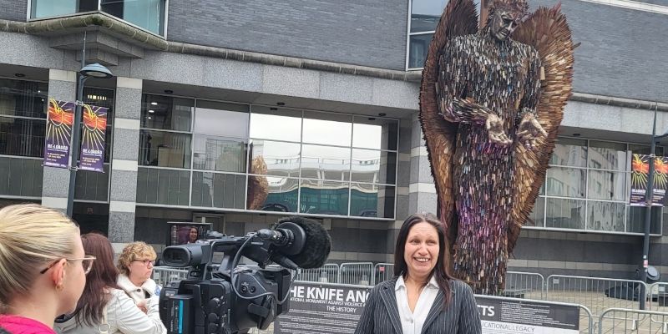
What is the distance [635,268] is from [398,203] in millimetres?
10173

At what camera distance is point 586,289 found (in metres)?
17.7

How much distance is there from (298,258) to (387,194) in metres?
17.9

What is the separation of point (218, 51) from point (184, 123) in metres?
2.92

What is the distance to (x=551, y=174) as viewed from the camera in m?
22.9

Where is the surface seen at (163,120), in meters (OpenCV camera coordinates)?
(-5.24, -1.42, 19.45)

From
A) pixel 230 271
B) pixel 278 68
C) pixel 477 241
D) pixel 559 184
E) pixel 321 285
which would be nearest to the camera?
pixel 230 271

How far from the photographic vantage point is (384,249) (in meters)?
22.0

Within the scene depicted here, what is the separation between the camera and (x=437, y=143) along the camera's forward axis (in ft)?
31.9

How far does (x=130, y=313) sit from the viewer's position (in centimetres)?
334

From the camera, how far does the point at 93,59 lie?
16.4m

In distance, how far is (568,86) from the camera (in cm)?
987

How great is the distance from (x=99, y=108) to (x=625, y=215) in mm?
18690

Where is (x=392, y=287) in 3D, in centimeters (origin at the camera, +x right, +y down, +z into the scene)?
(30, 62, 326)

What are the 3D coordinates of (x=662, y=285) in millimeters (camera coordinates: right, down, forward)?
(10646, 3828, 20531)

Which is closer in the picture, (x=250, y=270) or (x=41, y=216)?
(x=41, y=216)

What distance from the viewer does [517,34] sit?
978cm

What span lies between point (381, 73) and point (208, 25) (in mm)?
5304

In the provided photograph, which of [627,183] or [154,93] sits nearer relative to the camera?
[154,93]

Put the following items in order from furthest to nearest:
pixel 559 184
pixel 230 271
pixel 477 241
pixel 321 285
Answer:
1. pixel 559 184
2. pixel 477 241
3. pixel 321 285
4. pixel 230 271

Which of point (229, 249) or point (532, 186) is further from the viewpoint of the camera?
point (532, 186)

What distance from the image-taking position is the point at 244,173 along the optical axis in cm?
1994

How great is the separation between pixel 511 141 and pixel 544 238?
15291 mm
